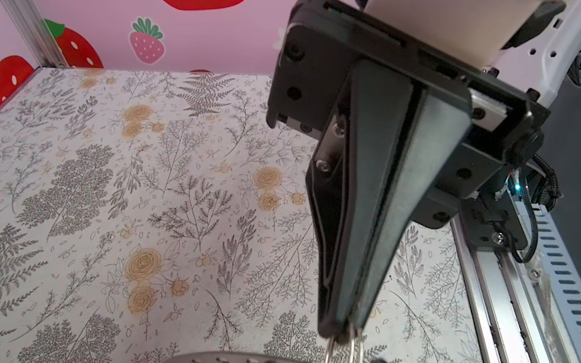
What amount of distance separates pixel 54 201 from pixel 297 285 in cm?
34.5

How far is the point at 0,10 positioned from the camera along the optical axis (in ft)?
2.23

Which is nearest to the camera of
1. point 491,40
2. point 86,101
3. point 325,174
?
point 491,40

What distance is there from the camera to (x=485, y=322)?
357 mm

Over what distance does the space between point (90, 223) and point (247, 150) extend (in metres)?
0.22

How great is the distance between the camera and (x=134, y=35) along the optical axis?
0.72 meters

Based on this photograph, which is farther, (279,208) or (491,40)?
(279,208)

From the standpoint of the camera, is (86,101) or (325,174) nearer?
(325,174)

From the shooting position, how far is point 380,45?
127 mm

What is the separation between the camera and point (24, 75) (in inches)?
28.73

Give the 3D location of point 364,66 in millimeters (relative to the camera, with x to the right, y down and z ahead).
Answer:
(26, -37, 119)

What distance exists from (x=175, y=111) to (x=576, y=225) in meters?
0.61

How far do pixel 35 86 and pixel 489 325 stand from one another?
797 mm

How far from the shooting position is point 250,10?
0.66 meters

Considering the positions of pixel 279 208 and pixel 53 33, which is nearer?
pixel 279 208

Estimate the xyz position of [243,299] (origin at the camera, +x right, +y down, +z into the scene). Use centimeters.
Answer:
(-4.8, 12.0, 39.5)

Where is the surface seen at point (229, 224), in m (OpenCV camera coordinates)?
(-0.074, 0.051, 0.460)

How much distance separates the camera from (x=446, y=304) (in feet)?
1.23

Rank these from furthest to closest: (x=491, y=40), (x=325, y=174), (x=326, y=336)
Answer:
1. (x=325, y=174)
2. (x=491, y=40)
3. (x=326, y=336)

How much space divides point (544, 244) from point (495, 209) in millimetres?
67

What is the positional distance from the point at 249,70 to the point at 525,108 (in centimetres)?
65.9

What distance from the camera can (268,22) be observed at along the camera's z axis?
26.25 inches

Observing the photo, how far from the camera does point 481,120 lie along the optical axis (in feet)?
0.46
